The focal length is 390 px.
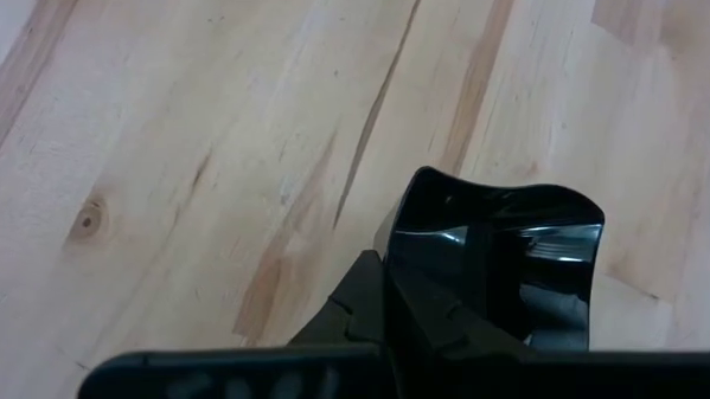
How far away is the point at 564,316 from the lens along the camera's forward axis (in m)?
0.13

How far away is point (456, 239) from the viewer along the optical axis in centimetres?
13.5

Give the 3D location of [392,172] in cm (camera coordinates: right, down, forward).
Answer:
(1.6, -1.1, 16.3)

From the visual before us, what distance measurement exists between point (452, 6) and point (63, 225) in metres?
0.18

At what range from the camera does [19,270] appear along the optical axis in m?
0.13

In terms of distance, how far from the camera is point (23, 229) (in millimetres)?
128

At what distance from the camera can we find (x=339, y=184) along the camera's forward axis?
0.16 metres

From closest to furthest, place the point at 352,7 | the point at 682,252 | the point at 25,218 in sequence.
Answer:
the point at 25,218, the point at 352,7, the point at 682,252

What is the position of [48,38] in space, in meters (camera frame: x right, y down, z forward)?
(-0.111, -0.058, 0.136)

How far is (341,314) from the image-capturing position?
0.07m

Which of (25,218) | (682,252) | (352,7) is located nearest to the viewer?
(25,218)

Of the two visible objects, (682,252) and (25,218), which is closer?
(25,218)

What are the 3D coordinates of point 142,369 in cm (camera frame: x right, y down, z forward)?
(-2.0, 1.6, 3.5)

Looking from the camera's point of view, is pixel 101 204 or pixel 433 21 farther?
pixel 433 21

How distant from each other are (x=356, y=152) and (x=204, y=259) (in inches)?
2.86

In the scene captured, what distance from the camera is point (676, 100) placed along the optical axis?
20.8cm

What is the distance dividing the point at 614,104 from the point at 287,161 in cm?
17.0

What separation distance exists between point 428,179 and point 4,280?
14.6 centimetres

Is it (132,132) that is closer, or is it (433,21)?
(132,132)

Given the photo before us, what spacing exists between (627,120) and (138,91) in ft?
0.75

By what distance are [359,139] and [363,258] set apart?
2.87 inches

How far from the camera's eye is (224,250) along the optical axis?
143 millimetres

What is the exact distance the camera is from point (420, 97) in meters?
0.17
